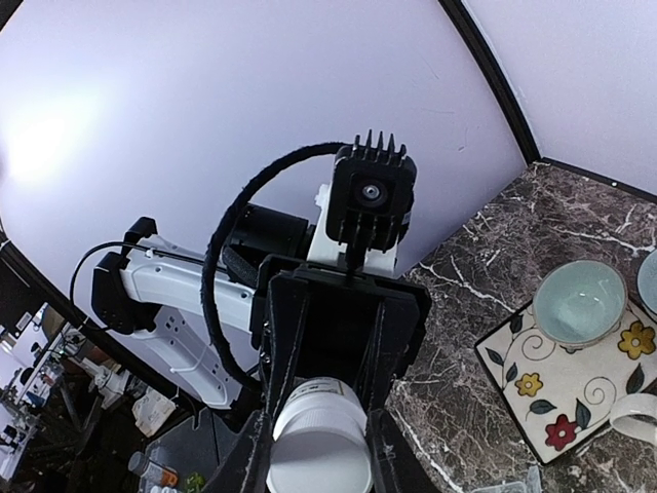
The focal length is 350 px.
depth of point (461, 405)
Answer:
around 0.411 m
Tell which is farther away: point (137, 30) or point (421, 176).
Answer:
point (421, 176)
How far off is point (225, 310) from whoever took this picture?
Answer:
around 0.322 m
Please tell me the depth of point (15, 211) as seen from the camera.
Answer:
around 0.541 m
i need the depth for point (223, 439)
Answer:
around 0.650 m
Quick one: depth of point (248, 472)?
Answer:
around 0.064 m
